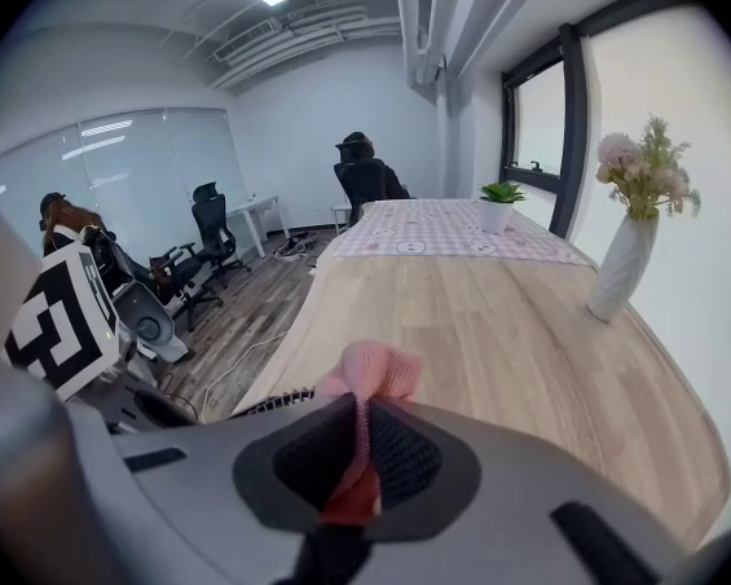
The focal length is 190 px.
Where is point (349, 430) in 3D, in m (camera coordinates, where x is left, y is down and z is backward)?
(0.008, 0.074, -0.091)

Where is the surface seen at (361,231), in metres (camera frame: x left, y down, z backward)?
(0.013, -0.216, -0.670)

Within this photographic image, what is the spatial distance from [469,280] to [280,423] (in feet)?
1.237

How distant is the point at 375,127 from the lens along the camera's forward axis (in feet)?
7.421

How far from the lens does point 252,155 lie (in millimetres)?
2698

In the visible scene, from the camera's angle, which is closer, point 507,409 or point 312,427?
point 312,427

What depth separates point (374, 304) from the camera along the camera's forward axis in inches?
12.80

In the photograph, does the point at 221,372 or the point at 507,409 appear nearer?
the point at 507,409

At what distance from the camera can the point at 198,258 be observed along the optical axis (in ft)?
6.015

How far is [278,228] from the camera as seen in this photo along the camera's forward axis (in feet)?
11.229

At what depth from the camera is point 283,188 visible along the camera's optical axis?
298.1cm

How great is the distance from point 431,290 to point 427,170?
9.267ft

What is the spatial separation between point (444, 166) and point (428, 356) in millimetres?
2718

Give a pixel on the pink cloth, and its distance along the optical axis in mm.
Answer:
(366, 374), 106 mm

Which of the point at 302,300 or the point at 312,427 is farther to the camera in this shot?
the point at 302,300

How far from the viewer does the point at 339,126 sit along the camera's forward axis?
2330mm

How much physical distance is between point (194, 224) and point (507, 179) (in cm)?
367.9

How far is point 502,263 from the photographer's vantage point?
0.390 m
